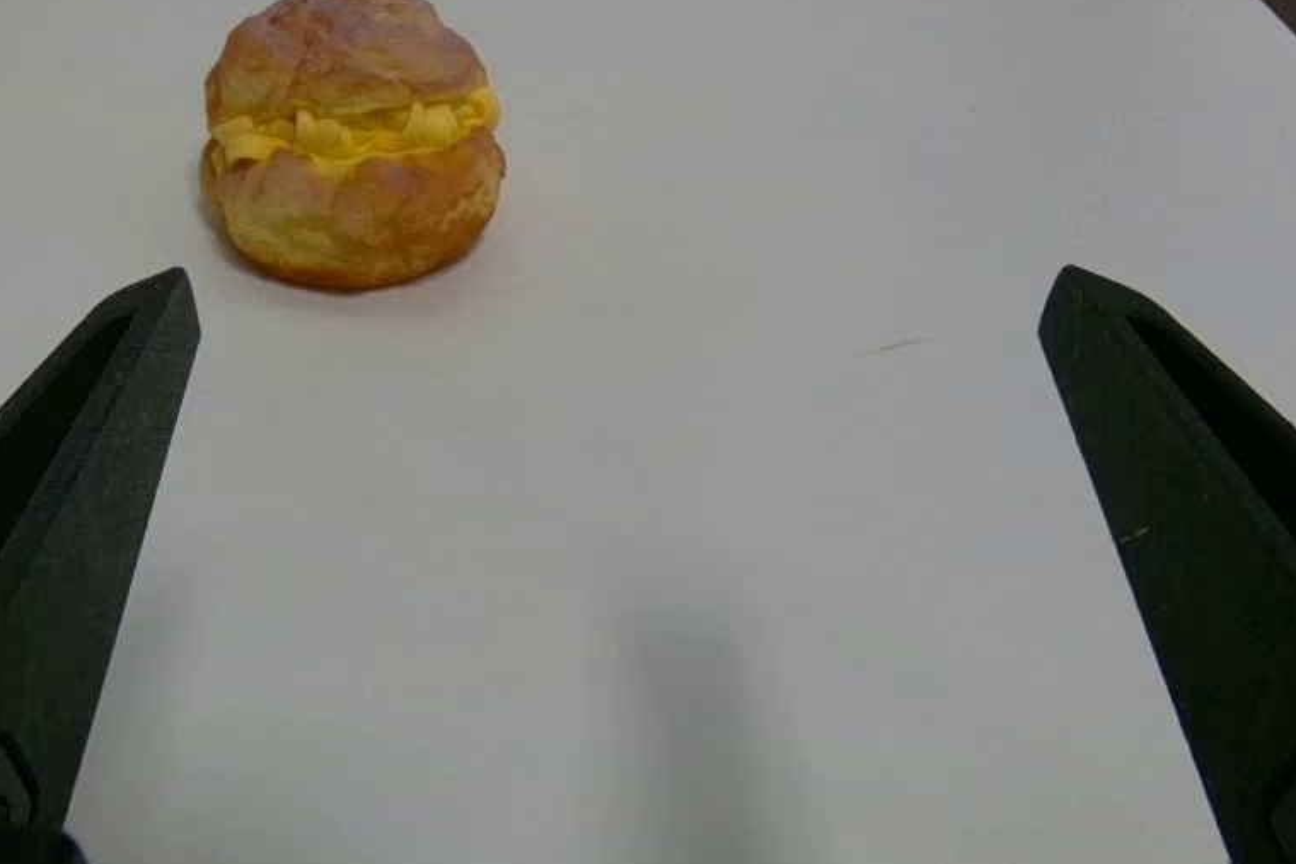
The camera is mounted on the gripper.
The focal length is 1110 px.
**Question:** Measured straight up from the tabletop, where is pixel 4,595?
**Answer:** 11.8 centimeters.

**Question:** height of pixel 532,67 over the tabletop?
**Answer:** 0.0 centimeters.

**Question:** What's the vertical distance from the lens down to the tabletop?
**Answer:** 18.6 centimeters.

